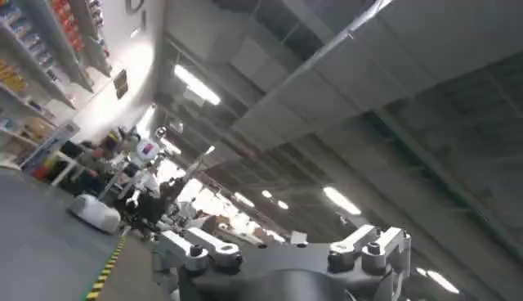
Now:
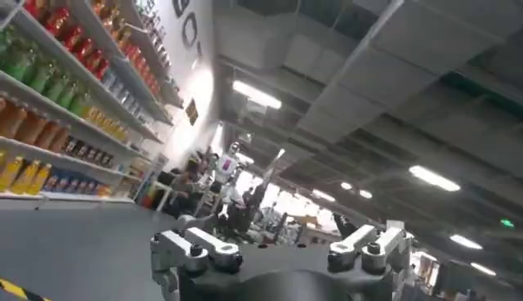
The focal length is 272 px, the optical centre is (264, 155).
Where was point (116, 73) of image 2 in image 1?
[24, 7]
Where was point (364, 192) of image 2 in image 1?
[281, 203]
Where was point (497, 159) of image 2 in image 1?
[391, 194]
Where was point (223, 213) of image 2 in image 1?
[133, 200]
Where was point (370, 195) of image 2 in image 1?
[286, 207]
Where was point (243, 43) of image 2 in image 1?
[193, 29]
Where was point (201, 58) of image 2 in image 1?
[144, 29]
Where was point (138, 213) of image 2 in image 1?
[25, 183]
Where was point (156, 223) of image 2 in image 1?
[49, 199]
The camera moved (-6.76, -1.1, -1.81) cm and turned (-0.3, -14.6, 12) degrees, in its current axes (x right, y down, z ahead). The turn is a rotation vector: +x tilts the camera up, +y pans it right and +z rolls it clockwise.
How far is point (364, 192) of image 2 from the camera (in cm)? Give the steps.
In image 1: (281, 203)
Lens distortion: small
Corrected for the turn = (281, 203) rotated by (0.3, 14.6, -12) degrees = (363, 192)
Disparity in x = 363 - 364 = -1 px, too small to triangulate
Depth by eye: about 925.4 cm
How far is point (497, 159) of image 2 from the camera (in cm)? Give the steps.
In image 1: (391, 194)
Lens distortion: small
Corrected for the turn = (391, 194) rotated by (0.3, 14.6, -12) degrees = (495, 159)
Disparity in x = 495 - 497 = -2 px, too small to triangulate
Depth by eye: about 510.0 cm
